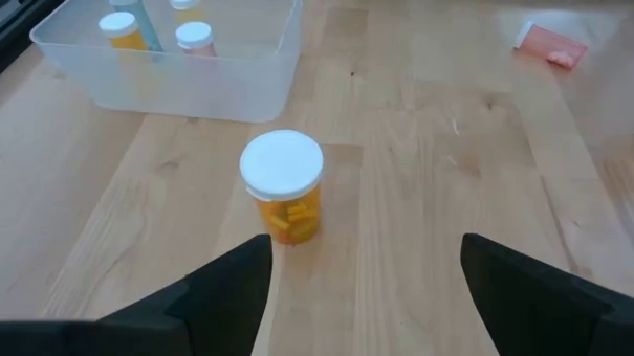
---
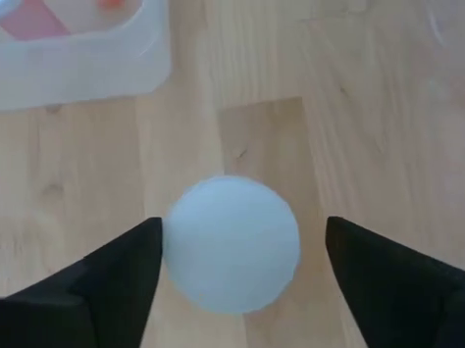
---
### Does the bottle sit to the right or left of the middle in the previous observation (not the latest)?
left

